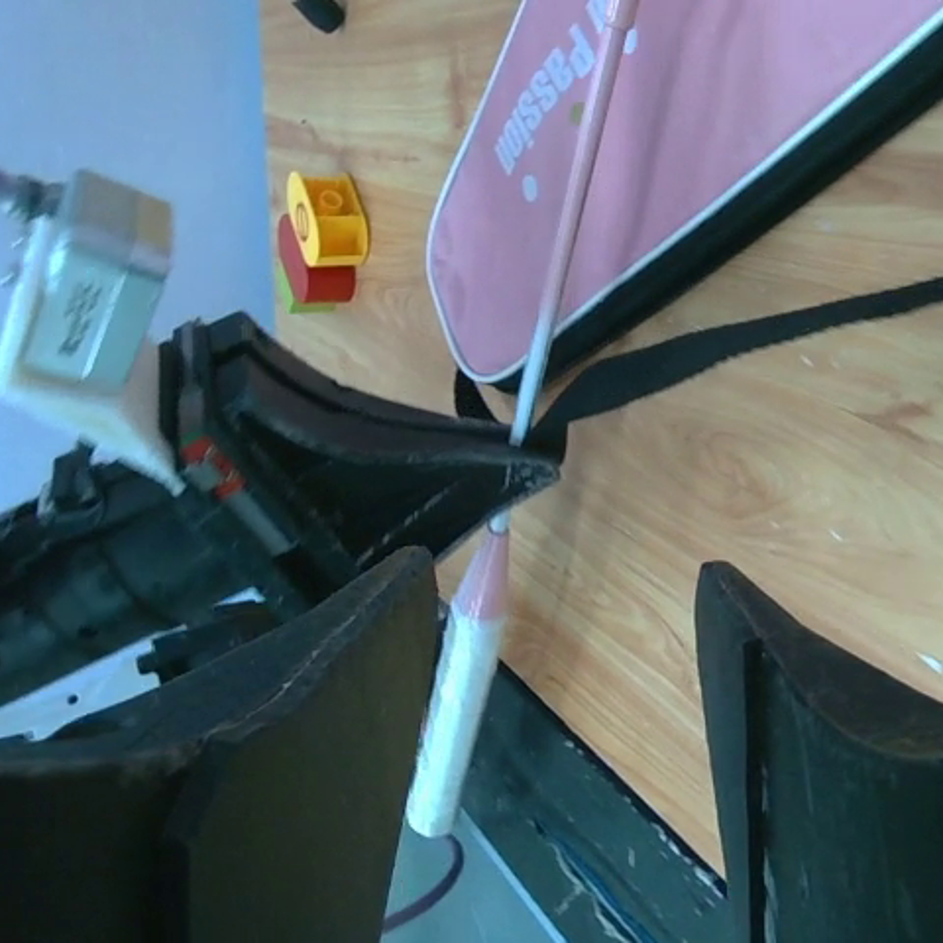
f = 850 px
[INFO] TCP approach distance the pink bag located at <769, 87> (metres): 0.15
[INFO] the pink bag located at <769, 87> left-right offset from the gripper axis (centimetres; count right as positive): 5
